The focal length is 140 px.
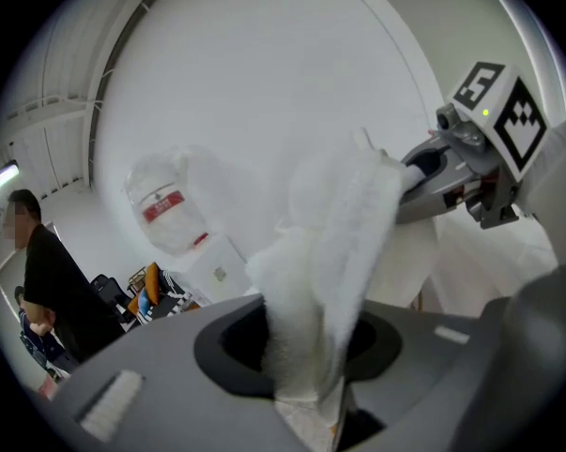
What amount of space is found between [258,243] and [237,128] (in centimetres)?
50.4

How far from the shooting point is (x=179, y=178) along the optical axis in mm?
589

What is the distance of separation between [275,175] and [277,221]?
190 millimetres

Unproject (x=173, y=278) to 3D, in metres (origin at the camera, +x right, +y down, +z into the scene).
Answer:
(-0.568, 0.275, 0.607)

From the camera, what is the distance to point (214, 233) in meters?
0.716

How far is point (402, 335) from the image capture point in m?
0.041

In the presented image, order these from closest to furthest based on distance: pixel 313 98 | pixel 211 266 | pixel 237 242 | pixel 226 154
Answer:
1. pixel 313 98
2. pixel 226 154
3. pixel 211 266
4. pixel 237 242

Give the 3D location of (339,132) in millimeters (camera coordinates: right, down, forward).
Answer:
(169, -286, 363)

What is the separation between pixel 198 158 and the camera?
54.1 centimetres

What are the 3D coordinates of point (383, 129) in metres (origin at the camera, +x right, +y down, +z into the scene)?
(0.300, -0.291, 0.315)

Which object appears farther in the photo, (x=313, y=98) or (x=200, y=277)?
(x=200, y=277)

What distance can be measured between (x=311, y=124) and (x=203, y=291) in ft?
2.467

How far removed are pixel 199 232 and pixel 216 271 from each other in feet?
0.683

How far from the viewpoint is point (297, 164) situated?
1.478 feet

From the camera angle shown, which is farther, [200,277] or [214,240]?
[214,240]

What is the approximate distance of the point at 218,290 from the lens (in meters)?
0.596

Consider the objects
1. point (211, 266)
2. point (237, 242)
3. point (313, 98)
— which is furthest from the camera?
point (237, 242)

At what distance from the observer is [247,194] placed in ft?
1.849

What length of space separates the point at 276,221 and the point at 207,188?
359 millimetres

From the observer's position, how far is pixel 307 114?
1.187 ft

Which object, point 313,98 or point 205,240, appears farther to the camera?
point 205,240

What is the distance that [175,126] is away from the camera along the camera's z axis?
0.489 m

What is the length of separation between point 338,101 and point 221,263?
0.790 metres
